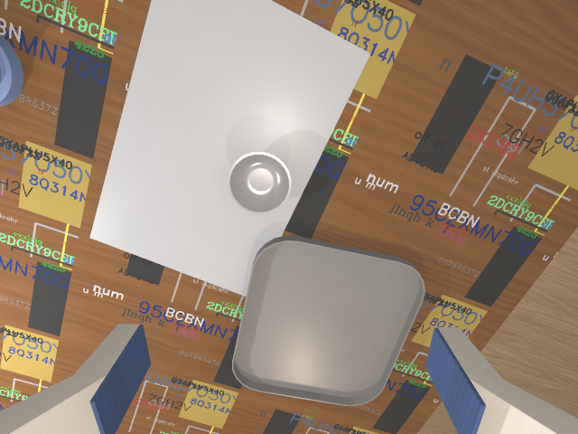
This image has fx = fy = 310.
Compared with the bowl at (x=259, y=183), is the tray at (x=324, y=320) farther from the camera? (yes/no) yes
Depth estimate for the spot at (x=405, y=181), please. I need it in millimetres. roughly 424 mm
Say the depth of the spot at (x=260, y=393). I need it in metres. roughly 0.557 m
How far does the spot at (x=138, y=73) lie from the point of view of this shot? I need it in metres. roughly 0.376 m
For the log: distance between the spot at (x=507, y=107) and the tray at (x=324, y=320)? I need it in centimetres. roughly 38.8 cm
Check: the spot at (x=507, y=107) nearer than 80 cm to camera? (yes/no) yes
